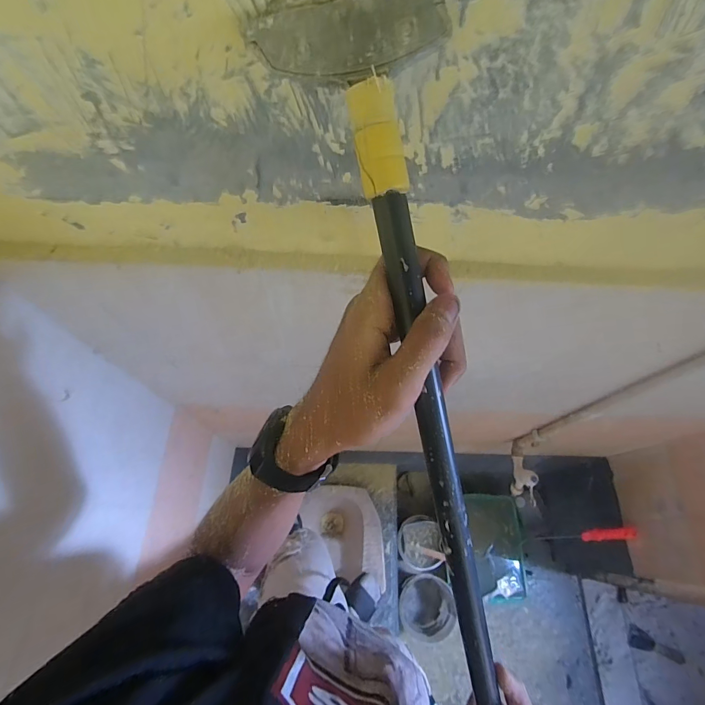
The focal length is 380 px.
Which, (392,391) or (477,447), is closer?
(392,391)

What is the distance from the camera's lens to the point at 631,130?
241 mm

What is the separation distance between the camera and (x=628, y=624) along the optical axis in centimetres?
155.1

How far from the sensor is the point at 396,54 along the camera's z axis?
0.594ft

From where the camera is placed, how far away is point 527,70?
0.693 ft

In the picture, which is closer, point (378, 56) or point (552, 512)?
point (378, 56)

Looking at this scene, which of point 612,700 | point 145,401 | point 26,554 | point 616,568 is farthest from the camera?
point 612,700

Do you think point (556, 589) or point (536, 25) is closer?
point (536, 25)

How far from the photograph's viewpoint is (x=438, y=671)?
147.7 cm

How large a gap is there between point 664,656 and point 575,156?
83.72 inches

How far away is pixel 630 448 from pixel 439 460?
118.7cm

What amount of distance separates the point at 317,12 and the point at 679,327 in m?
0.608

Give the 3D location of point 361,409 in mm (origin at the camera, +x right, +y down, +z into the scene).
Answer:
(5, 32, 213)

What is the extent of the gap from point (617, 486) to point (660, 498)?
15.5cm

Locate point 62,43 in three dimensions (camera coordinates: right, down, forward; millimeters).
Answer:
(-157, -168, 203)

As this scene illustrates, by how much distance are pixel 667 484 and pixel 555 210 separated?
1.114 metres

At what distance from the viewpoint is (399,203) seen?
0.198 meters

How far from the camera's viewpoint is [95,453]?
1.812 feet

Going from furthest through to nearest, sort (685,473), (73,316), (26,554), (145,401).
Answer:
(685,473) > (145,401) > (73,316) > (26,554)

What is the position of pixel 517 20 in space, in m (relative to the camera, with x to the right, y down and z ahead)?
(0.084, -0.169, 0.191)

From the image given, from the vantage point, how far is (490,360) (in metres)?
0.942

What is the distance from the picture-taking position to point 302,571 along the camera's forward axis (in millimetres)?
709

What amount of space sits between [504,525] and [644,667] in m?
0.752
